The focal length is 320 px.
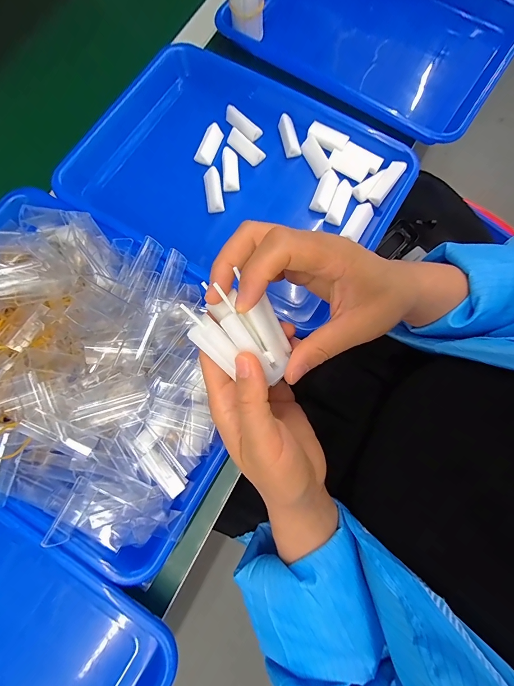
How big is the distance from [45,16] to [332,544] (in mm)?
2402

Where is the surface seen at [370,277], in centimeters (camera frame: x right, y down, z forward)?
(6.6, -3.8, 18.5)

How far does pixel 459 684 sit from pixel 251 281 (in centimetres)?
20.4

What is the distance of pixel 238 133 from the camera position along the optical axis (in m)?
0.364

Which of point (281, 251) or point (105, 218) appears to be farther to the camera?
point (105, 218)

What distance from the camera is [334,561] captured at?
0.684 feet

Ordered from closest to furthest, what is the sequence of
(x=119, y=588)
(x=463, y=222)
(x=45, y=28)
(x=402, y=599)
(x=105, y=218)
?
(x=402, y=599) < (x=119, y=588) < (x=105, y=218) < (x=463, y=222) < (x=45, y=28)

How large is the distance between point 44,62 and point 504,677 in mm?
2518

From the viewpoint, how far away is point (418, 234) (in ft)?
2.076

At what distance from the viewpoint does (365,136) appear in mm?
358

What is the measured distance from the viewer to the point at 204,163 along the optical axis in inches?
14.30

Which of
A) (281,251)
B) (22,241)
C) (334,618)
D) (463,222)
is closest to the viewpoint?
(281,251)

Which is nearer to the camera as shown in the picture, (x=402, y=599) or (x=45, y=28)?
(x=402, y=599)

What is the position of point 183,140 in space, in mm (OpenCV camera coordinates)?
(-89, -245, 386)

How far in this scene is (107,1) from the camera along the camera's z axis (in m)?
1.514

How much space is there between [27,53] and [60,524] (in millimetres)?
2365

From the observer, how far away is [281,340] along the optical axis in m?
0.197

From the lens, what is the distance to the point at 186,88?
39.7 cm

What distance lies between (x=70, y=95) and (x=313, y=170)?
2.172 metres

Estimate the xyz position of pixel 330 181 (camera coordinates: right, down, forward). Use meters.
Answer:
(0.081, -0.178, 0.352)

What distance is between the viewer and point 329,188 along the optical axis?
349 mm

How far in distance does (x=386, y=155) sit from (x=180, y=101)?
0.259 meters

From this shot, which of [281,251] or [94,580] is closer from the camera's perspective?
[281,251]
